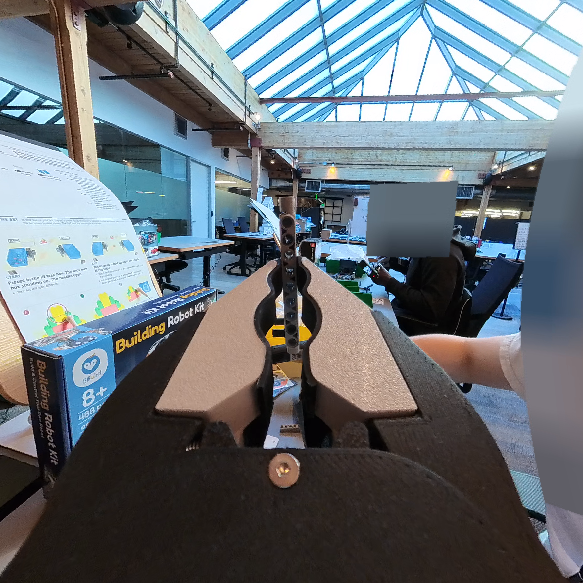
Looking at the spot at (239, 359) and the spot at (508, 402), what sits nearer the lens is the spot at (239, 359).
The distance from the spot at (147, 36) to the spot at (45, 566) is 189in.
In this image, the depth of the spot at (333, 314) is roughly 4in.
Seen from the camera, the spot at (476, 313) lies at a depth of 48in.
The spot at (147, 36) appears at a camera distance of 126in.
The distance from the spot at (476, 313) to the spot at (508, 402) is 42in.
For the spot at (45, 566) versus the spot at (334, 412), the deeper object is the spot at (334, 412).
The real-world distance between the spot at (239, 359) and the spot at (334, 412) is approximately 1in.
